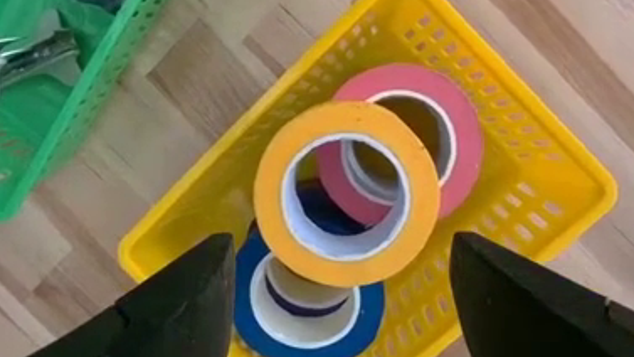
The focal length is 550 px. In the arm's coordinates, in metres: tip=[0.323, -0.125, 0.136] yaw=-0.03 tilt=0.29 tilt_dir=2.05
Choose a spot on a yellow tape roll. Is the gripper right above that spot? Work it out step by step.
Yellow tape roll: pixel (350, 194)
Spot straight below the gripper: (365, 184)
Error right in the image ≈ -0.005 m
Error up in the image ≈ -0.004 m
Image right, in the arm's axes = (cos(yaw), sin(yaw)) = (cos(-0.03), sin(-0.03)) = (1.000, -0.030)
Image up, in the arm's axes = (-sin(yaw), cos(yaw)) = (0.030, 1.000)
Move = error right * image right + error up * image up = -0.005 * (1.000, -0.030) + (-0.004) * (0.030, 1.000) = (-0.005, -0.004) m
New position = tip + move = (0.323, -0.125) + (-0.005, -0.004) = (0.318, -0.129) m
Distance to move = sqrt((-0.005)^2 + (-0.004)^2) = 0.006 m
Lined up (within 0.02 m)? 0.006 < 0.02, so yes
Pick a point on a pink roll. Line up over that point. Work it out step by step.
Pink roll: pixel (458, 125)
Spot straight below the gripper: (365, 184)
Error right in the image ≈ 0.032 m
Error up in the image ≈ 0.022 m
Image right, in the arm's axes = (cos(yaw), sin(yaw)) = (cos(-0.03), sin(-0.03)) = (1.000, -0.030)
Image up, in the arm's axes = (-sin(yaw), cos(yaw)) = (0.030, 1.000)
Move = error right * image right + error up * image up = 0.032 * (1.000, -0.030) + 0.022 * (0.030, 1.000) = (0.033, 0.021) m
New position = tip + move = (0.323, -0.125) + (0.033, 0.021) = (0.356, -0.104) m
Distance to move = sqrt(0.033^2 + 0.021^2) = 0.039 m
Lined up before moving (within 0.02 m)? 0.039 >= 0.02, so no
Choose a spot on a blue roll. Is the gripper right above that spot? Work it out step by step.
Blue roll: pixel (306, 320)
Spot straight below the gripper: (365, 184)
Error right in the image ≈ -0.023 m
Error up in the image ≈ -0.061 m
Image right, in the arm's axes = (cos(yaw), sin(yaw)) = (cos(-0.03), sin(-0.03)) = (1.000, -0.030)
Image up, in the arm's axes = (-sin(yaw), cos(yaw)) = (0.030, 1.000)
Move = error right * image right + error up * image up = -0.023 * (1.000, -0.030) + (-0.061) * (0.030, 1.000) = (-0.025, -0.060) m
New position = tip + move = (0.323, -0.125) + (-0.025, -0.060) = (0.298, -0.185) m
Distance to move = sqrt((-0.025)^2 + (-0.060)^2) = 0.065 m
Lined up (within 0.02 m)? 0.065 >= 0.02, so no
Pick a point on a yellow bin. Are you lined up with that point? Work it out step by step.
Yellow bin: pixel (542, 177)
Spot straight below the gripper: (365, 184)
Error right in the image ≈ 0.072 m
Error up in the image ≈ -0.001 m
Image right, in the arm's axes = (cos(yaw), sin(yaw)) = (cos(-0.03), sin(-0.03)) = (1.000, -0.030)
Image up, in the arm's axes = (-sin(yaw), cos(yaw)) = (0.030, 1.000)
Move = error right * image right + error up * image up = 0.072 * (1.000, -0.030) + (-0.001) * (0.030, 1.000) = (0.072, -0.003) m
New position = tip + move = (0.323, -0.125) + (0.072, -0.003) = (0.395, -0.128) m
Distance to move = sqrt(0.072^2 + (-0.003)^2) = 0.072 m
Lined up (within 0.02 m)? 0.072 >= 0.02, so no
